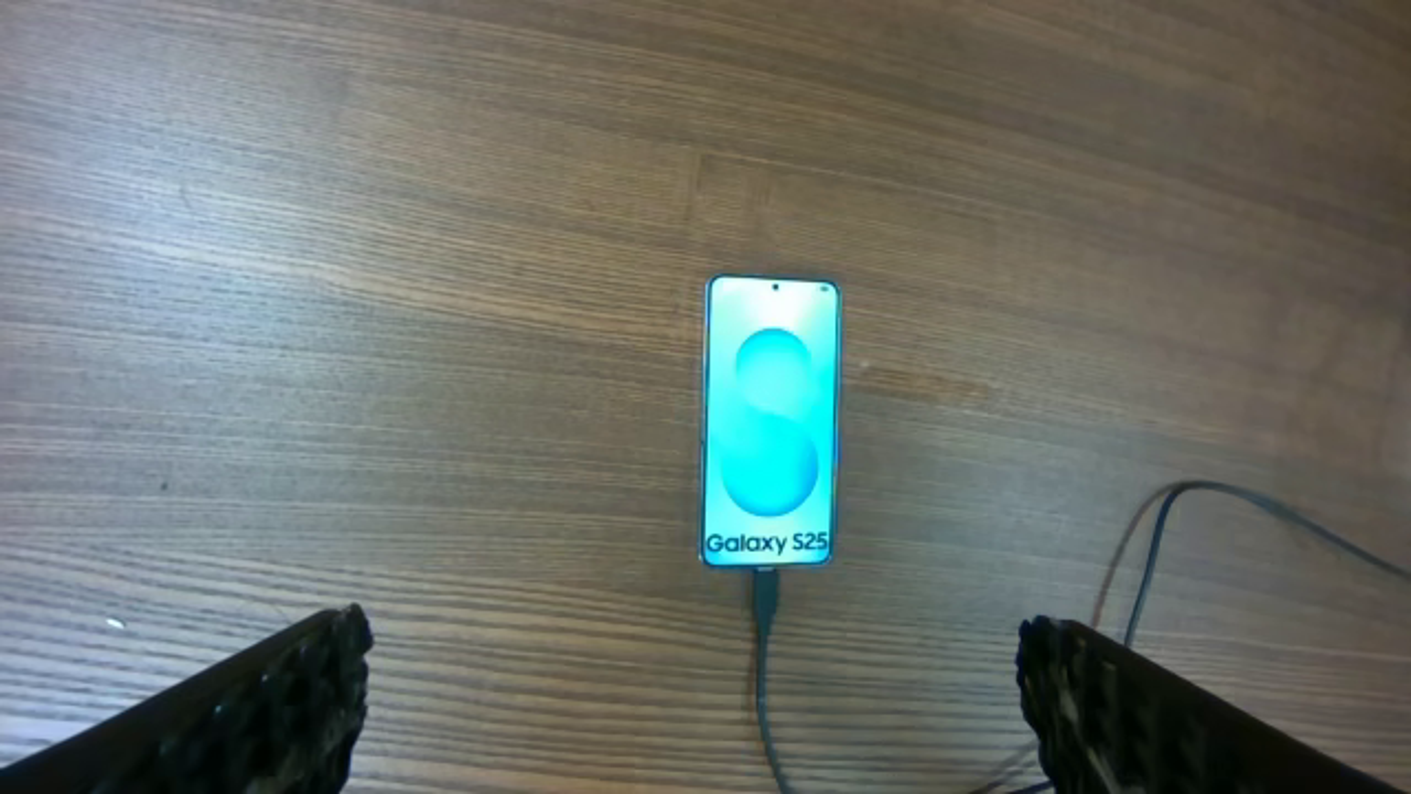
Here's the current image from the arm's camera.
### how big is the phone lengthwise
close to 14.3 cm

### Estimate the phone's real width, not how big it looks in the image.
I'd say 6.9 cm.

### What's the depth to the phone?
The depth is 35.6 cm.

